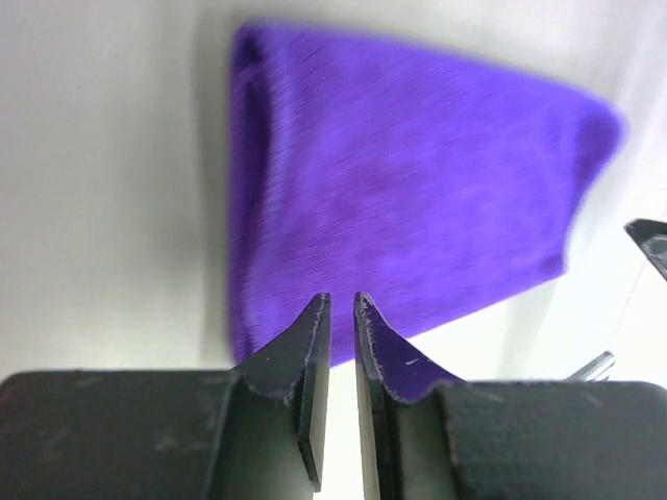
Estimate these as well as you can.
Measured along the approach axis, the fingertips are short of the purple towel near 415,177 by 6.6 cm.
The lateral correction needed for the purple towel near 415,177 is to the right.
